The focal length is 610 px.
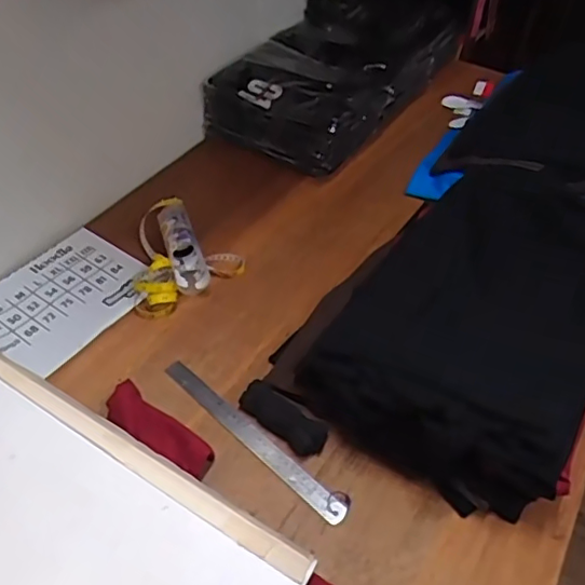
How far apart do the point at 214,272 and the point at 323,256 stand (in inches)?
7.32

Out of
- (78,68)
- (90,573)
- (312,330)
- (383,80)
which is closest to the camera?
(90,573)

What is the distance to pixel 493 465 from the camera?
28.07 inches

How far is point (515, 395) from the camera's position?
1098 millimetres

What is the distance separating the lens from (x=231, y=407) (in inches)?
33.59

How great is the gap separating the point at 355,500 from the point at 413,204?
0.613m

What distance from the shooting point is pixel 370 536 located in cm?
74.3

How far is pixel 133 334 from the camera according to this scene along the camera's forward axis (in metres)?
0.935

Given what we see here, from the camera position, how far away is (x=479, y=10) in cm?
158.3

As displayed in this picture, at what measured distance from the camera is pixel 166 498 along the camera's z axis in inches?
23.13

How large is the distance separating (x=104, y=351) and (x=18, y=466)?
0.333 meters

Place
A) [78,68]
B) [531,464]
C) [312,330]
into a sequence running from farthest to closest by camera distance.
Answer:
[78,68]
[312,330]
[531,464]

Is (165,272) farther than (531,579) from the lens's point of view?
Yes

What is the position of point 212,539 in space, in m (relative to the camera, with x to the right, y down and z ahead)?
(-0.074, 0.226, 0.562)

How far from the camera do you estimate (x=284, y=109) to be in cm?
116.4

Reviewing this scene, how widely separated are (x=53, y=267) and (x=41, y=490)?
1.718 ft

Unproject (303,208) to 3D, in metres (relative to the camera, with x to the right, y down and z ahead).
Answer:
(0.022, -0.162, 1.192)

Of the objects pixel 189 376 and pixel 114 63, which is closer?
pixel 189 376

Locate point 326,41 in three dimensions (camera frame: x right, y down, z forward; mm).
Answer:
(75, -557, 1363)

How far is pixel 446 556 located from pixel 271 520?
213mm

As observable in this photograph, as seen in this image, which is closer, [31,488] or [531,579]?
[31,488]

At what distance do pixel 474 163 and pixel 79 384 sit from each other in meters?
0.787

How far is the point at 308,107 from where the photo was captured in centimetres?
116.0
